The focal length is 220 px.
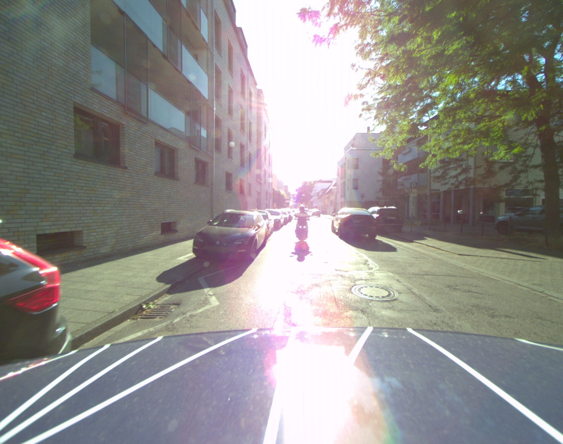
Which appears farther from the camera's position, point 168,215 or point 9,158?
point 168,215

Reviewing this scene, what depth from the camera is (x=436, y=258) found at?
26.4 feet

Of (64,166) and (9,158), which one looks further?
(64,166)

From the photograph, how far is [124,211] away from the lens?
684 cm

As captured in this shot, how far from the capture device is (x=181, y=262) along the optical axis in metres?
6.85

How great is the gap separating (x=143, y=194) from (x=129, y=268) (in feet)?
8.76

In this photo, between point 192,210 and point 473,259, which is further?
point 192,210

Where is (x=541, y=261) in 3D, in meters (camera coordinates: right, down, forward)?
(8.65, 1.32, 6.93)

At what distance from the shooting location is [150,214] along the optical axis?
7943 mm

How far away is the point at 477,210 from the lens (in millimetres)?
15579

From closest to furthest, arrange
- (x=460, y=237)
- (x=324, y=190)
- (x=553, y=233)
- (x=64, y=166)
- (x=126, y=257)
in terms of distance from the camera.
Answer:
(x=64, y=166), (x=126, y=257), (x=553, y=233), (x=460, y=237), (x=324, y=190)

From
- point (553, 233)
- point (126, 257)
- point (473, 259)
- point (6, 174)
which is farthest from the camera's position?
point (553, 233)

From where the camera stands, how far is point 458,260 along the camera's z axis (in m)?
7.50

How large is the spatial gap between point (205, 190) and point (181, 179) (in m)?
2.08

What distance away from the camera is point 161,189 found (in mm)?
8403

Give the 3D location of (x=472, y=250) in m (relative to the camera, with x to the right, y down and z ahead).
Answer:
(8.16, 1.20, 9.07)

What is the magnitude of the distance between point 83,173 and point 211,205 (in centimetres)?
684

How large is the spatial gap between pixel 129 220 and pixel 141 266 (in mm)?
1728

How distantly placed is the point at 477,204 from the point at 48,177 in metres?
22.0

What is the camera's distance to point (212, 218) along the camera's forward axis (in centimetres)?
1247

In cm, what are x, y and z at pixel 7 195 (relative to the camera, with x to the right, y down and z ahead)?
(-494, -49, 435)

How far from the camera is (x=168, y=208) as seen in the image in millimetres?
8775

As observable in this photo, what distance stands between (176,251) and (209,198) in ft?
15.3
